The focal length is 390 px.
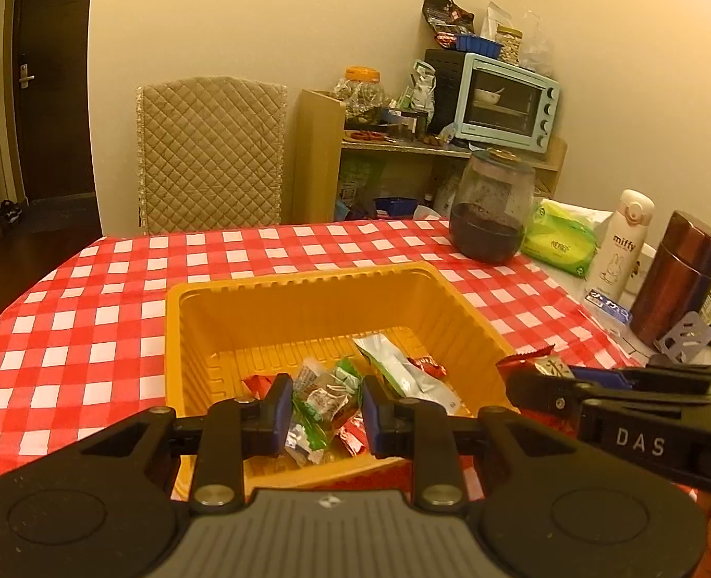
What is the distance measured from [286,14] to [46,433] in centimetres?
129.6

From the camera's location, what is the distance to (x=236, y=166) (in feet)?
3.40

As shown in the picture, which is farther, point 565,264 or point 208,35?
point 208,35

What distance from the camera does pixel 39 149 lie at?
202.4 centimetres

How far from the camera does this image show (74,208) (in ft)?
7.14

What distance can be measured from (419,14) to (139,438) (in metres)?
1.53

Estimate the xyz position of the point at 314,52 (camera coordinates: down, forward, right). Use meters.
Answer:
(-0.794, 1.128, -0.125)

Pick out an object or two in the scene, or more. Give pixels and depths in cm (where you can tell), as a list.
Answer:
- dark glass jar [490,209]
- white bottle [621,241]: 48.8 cm
- yellow plastic tray [204,324]: 33.1 cm
- brown flask [678,277]
- green tissue pack [561,238]: 60.9 cm
- quilted chair [211,152]: 98.8 cm

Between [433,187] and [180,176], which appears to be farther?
[433,187]

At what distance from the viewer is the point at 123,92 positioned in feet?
3.17

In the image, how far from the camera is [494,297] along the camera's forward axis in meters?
0.50

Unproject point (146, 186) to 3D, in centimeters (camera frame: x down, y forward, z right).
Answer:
(-28.7, 94.2, -57.6)

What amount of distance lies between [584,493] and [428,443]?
37 millimetres

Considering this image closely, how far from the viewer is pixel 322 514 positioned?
0.183ft

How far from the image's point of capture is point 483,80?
3.553 ft

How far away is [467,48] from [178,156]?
0.94 m

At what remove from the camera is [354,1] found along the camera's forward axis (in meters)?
1.07

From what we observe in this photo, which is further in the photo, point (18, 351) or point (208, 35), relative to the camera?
point (208, 35)
